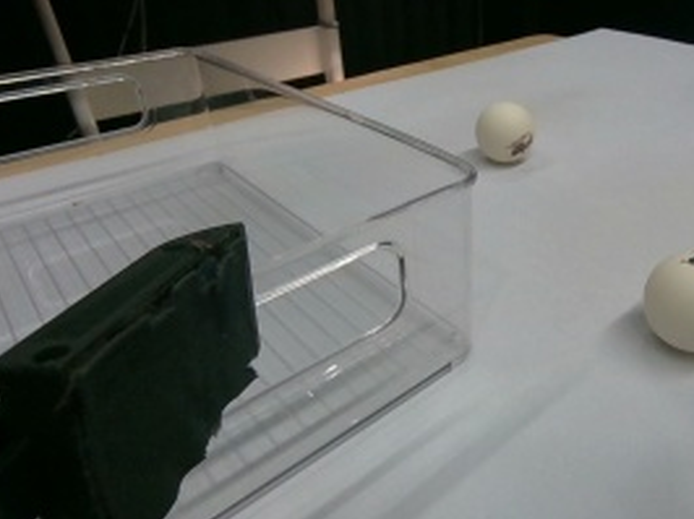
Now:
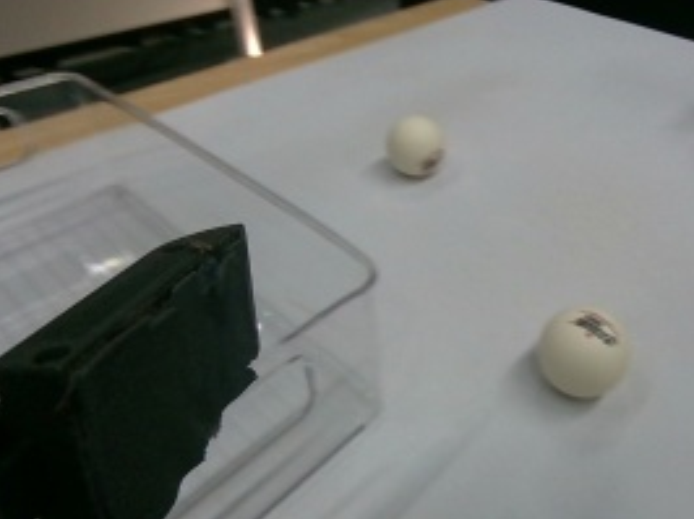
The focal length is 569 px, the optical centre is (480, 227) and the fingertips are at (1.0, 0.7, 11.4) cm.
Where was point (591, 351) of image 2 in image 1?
out of view
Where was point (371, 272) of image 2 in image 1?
[471, 173]
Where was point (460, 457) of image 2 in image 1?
[557, 404]
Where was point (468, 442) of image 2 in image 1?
[565, 390]
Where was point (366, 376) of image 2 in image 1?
[455, 322]
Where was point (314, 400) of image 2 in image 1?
[397, 340]
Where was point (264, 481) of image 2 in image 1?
[344, 404]
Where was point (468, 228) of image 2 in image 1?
[560, 204]
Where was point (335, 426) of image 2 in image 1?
[420, 364]
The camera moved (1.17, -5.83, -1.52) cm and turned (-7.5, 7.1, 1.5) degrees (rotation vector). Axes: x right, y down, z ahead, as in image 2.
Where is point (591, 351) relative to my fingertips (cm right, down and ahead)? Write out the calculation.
Match in image 1: out of view, so can't triangulate
Depth ≈ 23.4 cm
Right of the camera = (x - centre x) * depth / focal length = (591 - 480) * 23.4 / 569 = 4.6 cm
Down from the camera = (y - centre y) * depth / focal length = (351 - 227) * 23.4 / 569 = 5.1 cm
From the fingertips = (right, down, depth) - fingertips = (4.6, 5.1, 23.4) - (1.0, 0.7, 11.4) = (3.6, 4.4, 12.0) cm
Between the fingers? no
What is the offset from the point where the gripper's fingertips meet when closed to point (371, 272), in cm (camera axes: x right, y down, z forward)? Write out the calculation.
Match in image 1: (471, 173)
Lens distortion: small
With the camera's turn undone = (471, 173) rotated by (7.5, -7.1, -1.5) degrees = (396, 97)
Disparity in y = 97 - 272 = -175 px
Pixels from centre = 97 - 227 = -130 px
Depth = (focal length * move down - pixels from centre * move ahead) / disparity = (569 * (-5.83) - (-130) * (-1.52)) / (-175) = (-3317.27 - 197.6) / (-175) = -3514.87 / (-175) = 20.1 cm
Right of the camera = (x - centre x) * depth / focal length = (371 - 480) * 20.1 / 569 = -3.9 cm
Down from the camera = (y - centre y) * depth / focal length = (272 - 227) * 20.1 / 569 = 1.6 cm
From the fingertips = (right, down, depth) - fingertips = (-3.9, 1.6, 20.1) - (1.0, 0.7, 11.4) = (-4.9, 0.9, 8.7) cm
Between the fingers? no
